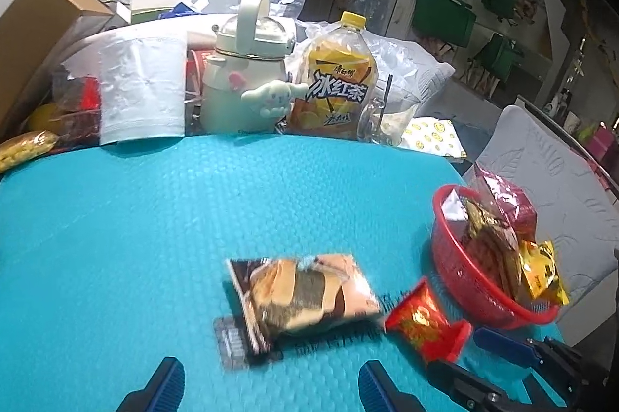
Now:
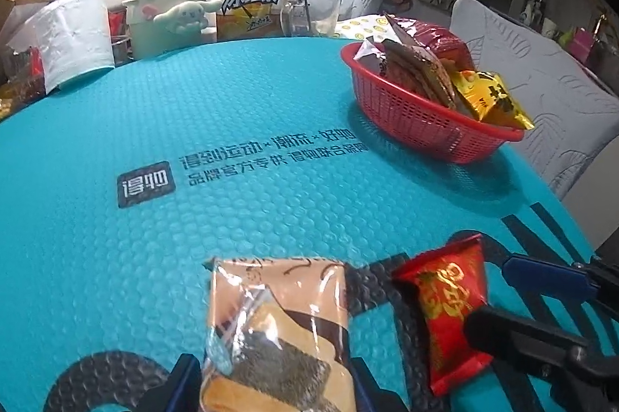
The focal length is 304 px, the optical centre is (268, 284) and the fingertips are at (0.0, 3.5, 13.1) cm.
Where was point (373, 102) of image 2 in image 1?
[448, 262]
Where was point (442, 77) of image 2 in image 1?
[517, 265]
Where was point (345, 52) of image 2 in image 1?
[435, 199]
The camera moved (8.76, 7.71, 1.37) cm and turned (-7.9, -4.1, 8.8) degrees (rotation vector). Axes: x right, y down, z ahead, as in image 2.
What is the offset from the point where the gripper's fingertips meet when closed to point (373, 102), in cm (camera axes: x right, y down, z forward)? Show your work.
In image 1: (448, 262)
Lens distortion: too large to triangulate
Estimated depth ≈ 19.6 cm
Right of the camera ≈ 8.2 cm
Down from the camera ≈ -14.3 cm
Offset = (right, down, depth) - fingertips = (8.2, -14.3, 19.6) - (0.0, 3.5, 13.1) = (8.2, -17.8, 6.5) cm
If I closed now, would that point be between the fingertips? no
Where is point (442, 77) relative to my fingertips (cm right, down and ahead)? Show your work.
In image 1: (517, 265)
Lens distortion: too large to triangulate
Estimated depth ≈ 15.4 cm
Right of the camera ≈ 12.5 cm
Down from the camera ≈ -15.0 cm
Offset = (right, down, depth) - fingertips = (12.5, -15.0, 15.4) - (0.0, 3.5, 13.1) = (12.5, -18.5, 2.3) cm
If I closed now, would that point be between the fingertips? no
